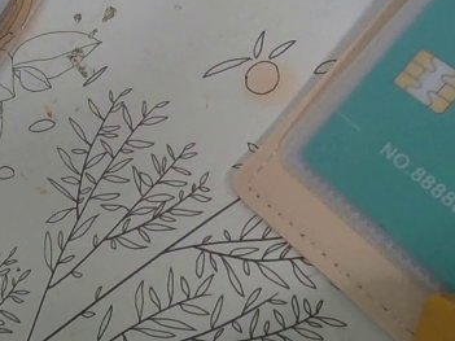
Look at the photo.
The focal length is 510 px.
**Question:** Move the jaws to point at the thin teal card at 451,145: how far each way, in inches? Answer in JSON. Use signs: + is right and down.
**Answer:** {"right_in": 2.2, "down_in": -1.1}

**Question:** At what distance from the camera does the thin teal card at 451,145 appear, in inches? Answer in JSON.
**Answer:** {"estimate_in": 3.9}

